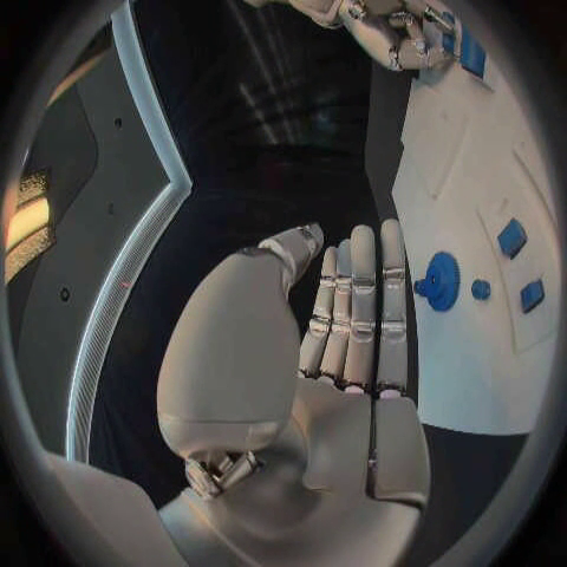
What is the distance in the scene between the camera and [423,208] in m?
0.19

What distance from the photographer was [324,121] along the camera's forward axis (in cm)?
91.1

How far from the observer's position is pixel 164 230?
1.22 metres

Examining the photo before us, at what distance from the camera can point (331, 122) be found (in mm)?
903
